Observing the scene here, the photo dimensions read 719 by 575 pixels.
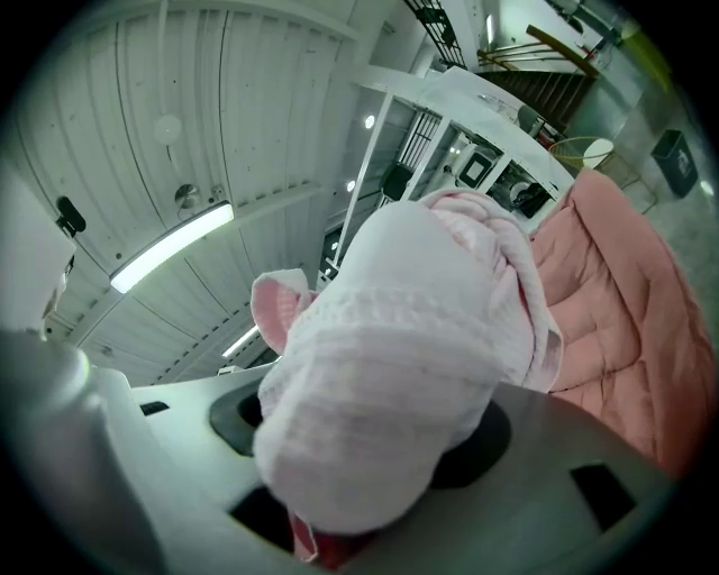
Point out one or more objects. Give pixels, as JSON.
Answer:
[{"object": "cloth", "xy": [404, 361]}, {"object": "seat", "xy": [629, 304]}]

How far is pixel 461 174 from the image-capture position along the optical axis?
978 millimetres

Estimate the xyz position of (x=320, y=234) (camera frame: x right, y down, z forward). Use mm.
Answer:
(-650, -867, 2964)

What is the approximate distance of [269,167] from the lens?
1.549m

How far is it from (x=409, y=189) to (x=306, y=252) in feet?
8.891

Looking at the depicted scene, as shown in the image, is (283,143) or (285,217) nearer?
(283,143)

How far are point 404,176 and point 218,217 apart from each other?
5.044 feet

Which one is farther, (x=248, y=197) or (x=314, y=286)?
(x=314, y=286)

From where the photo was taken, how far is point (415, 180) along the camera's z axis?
1.058 m

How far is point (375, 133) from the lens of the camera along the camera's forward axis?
1000 millimetres

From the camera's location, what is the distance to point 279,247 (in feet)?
8.781

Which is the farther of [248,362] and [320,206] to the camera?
[248,362]

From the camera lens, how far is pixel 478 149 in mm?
814

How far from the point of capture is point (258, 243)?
2.212 m

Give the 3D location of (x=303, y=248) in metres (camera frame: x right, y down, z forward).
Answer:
(-1.083, -0.685, 3.358)

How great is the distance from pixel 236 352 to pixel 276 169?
3.735 metres

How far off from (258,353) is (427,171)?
5.053m

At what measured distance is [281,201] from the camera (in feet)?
6.025
